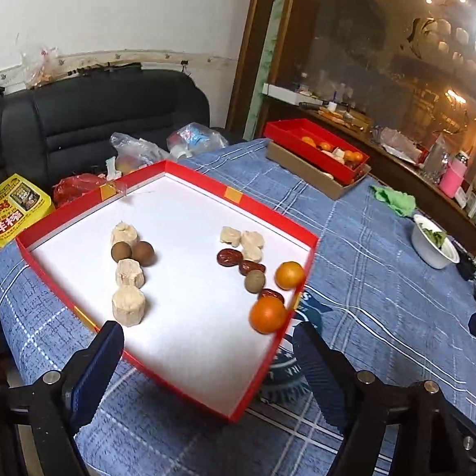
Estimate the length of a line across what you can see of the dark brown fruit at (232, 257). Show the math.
True size ~ 2.8 cm
Edge pixels: (216, 257), (242, 257)
Apparent size = 242 - 216 = 26 px
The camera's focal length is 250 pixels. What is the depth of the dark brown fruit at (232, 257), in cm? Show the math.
Depth = focal length * true size / apparent size = 250 * 2.8 / 26 = 26.9 cm
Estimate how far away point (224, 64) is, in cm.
130.0
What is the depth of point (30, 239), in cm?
22.3
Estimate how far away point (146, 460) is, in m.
0.133
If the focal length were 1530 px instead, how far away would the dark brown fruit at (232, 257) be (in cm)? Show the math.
Depth = focal length * true size / apparent size = 1530 * 2.8 / 26 = 164.8 cm
